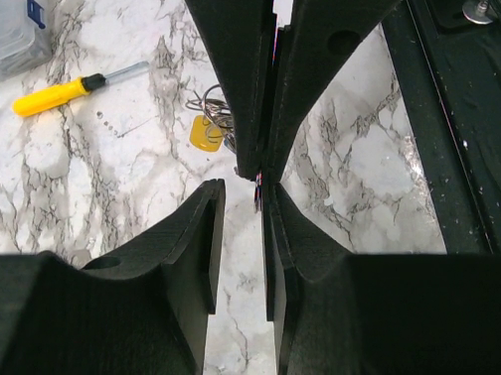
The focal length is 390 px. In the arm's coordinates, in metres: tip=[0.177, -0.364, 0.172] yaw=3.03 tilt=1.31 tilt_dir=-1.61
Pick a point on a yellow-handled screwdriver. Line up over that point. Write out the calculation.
Yellow-handled screwdriver: at (56, 96)
Going straight down, the gripper lands at: (306, 251)
Error right in the picture ≈ -0.233 m
Error up in the picture ≈ 0.151 m
Picture right, in the arm's axes = (cos(yaw), sin(yaw)) = (cos(3.03), sin(3.03)) = (-0.994, 0.111)
Picture up, in the arm's axes = (-sin(yaw), cos(yaw)) = (-0.111, -0.994)
Move = error right × picture right + error up × picture up = -0.233 × (-0.994, 0.111) + 0.151 × (-0.111, -0.994) = (0.215, -0.176) m
Goal = tip + move = (0.177, -0.364) + (0.215, -0.176) = (0.392, -0.540) m
Distance to move = √(0.215² + (-0.176)²) = 0.278 m
Lined up to begin with (within 0.02 m)? 0.278 ≥ 0.02, so no
